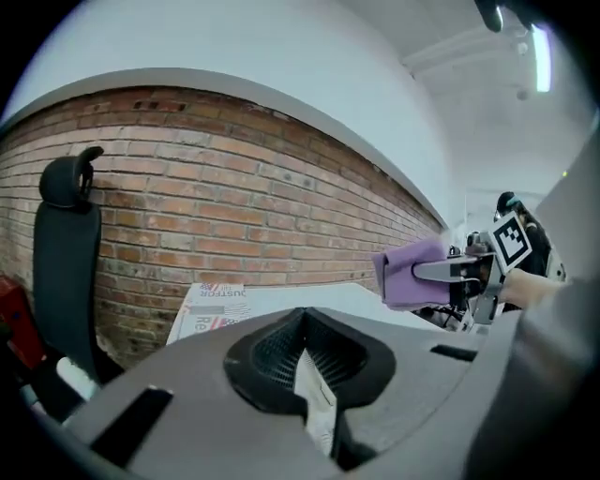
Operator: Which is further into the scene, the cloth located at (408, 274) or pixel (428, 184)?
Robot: Pixel (428, 184).
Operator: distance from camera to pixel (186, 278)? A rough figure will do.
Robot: Around 410 mm.
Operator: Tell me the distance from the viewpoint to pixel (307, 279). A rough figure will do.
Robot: Around 647 mm.
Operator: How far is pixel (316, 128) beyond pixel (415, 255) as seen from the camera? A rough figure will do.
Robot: Around 343 mm.
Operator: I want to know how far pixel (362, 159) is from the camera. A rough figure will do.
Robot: Around 689 mm.
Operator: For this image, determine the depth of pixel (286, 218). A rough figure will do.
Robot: Around 551 mm.
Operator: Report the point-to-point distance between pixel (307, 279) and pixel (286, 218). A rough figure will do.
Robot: Around 300 mm.
